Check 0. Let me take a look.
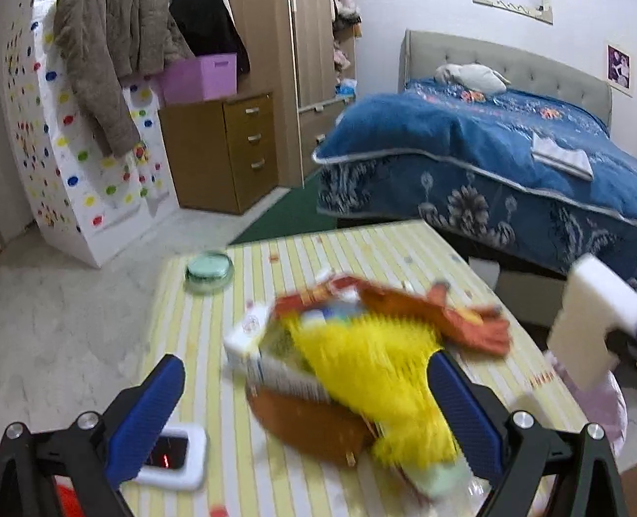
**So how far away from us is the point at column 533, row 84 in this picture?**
Depth: 160.2 cm.

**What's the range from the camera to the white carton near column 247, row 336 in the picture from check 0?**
About 27.1 cm.

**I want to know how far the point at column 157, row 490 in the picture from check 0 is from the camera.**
I'd estimate 17.0 cm.

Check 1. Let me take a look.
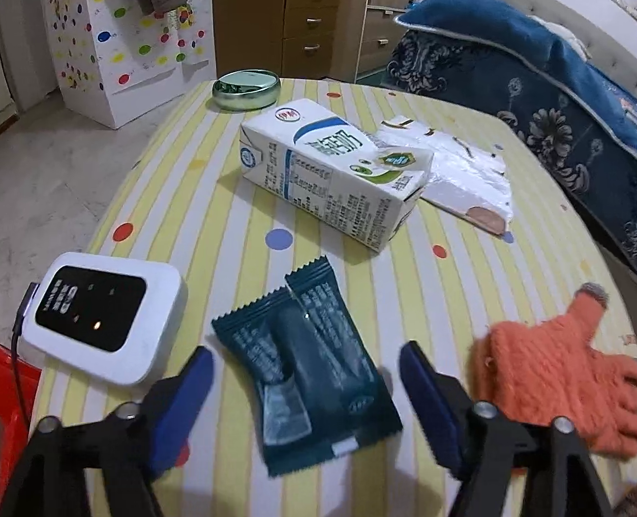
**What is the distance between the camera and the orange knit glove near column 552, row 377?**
10.2 cm, roughly.

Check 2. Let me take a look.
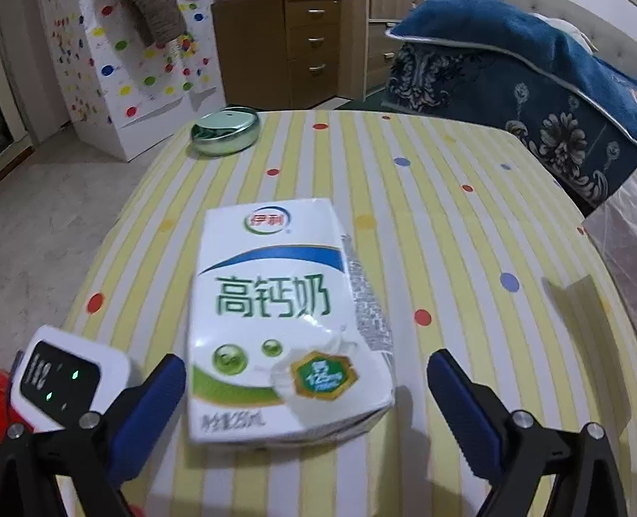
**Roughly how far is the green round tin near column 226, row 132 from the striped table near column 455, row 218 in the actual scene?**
Estimated: 20.3 cm.

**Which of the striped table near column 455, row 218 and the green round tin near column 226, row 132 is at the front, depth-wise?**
The striped table, it seems.

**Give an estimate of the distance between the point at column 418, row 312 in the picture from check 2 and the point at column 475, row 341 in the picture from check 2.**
Around 3.5 cm, point to point.

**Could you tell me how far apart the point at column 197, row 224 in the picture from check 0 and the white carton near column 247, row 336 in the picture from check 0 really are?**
131.8 cm or so.

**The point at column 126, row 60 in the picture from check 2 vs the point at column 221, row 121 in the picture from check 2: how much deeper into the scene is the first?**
The point at column 126, row 60 in the picture from check 2 sits 58.2 cm further back.

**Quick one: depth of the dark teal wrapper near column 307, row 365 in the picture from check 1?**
The camera is 10.7 cm from the dark teal wrapper near column 307, row 365 in the picture from check 1.

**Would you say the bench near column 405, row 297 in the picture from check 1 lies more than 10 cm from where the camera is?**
yes

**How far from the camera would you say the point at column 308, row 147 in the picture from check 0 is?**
It's roughly 168.7 cm from the lens.

